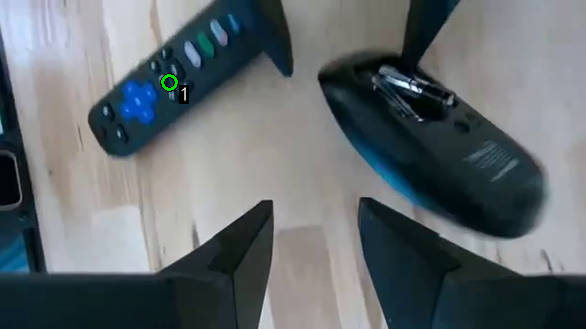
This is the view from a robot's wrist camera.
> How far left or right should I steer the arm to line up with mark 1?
8.5 cm left.
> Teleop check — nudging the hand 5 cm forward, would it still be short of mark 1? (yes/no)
Yes.
